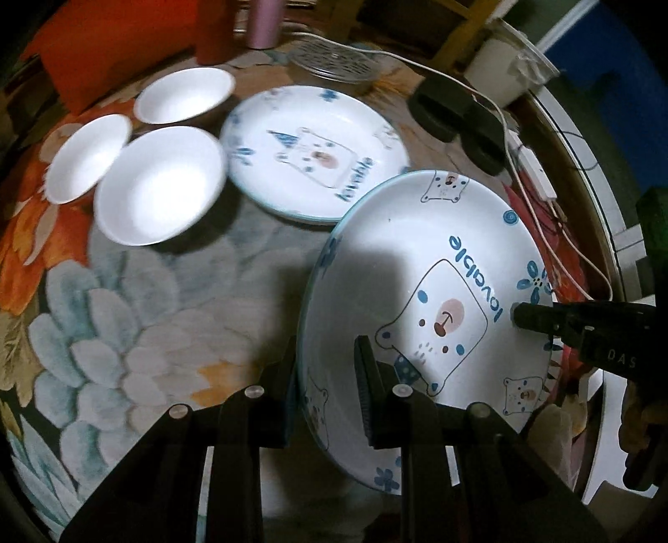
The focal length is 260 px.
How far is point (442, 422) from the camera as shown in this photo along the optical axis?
0.221ft

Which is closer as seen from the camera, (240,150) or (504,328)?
(504,328)

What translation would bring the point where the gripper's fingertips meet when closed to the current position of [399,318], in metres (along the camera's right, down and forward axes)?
(0.038, -0.012, 0.011)

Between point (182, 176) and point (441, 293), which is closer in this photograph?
point (441, 293)

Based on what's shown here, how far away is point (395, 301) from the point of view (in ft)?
0.463

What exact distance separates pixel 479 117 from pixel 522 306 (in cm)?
36.4

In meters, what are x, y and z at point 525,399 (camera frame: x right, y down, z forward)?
(0.141, 0.089, 0.132)

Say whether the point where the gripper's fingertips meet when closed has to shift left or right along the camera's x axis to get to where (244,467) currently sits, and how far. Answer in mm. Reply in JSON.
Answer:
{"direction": "left", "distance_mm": 21}

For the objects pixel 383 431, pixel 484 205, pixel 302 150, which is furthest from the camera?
pixel 302 150

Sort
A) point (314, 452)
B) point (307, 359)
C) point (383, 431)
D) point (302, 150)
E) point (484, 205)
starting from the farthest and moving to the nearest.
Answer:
1. point (302, 150)
2. point (314, 452)
3. point (484, 205)
4. point (307, 359)
5. point (383, 431)

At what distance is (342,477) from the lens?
0.569 ft

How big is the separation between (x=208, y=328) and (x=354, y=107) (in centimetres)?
27.8

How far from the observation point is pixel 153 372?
0.522 feet

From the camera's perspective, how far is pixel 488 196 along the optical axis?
13.6cm

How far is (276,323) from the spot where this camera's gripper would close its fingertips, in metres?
0.082

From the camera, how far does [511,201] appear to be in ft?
1.161

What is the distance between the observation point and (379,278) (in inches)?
5.45

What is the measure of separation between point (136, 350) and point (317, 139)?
0.888 feet

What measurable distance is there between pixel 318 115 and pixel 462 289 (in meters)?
0.243

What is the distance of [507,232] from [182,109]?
0.341 meters

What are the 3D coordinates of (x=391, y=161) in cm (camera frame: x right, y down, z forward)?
(6.4, -12.5, 25.3)

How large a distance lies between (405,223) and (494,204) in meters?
0.066

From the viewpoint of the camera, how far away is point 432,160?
0.310 metres

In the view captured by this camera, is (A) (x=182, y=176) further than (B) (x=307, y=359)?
Yes

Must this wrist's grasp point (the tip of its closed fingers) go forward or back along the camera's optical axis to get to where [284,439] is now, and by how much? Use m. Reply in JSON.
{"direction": "back", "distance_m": 0.063}

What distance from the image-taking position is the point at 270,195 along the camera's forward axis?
0.214 meters

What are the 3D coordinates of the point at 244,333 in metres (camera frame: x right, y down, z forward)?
(-0.069, 0.044, 0.190)
